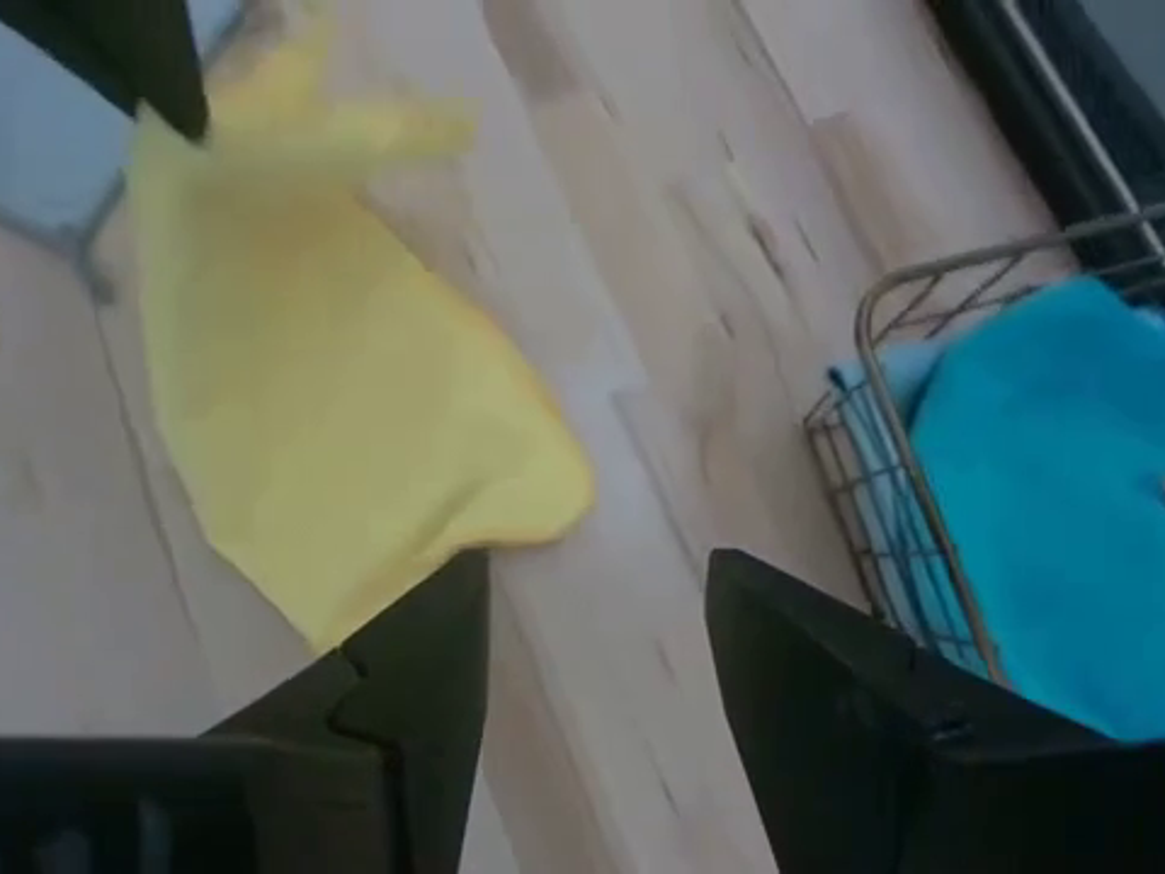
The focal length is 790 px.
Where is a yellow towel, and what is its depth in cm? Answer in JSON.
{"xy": [372, 447], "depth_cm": 33.3}
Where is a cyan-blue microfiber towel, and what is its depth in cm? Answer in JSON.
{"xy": [1073, 399], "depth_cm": 28.9}
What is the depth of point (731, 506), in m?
0.346
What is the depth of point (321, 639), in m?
0.315
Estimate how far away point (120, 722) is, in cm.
31.0
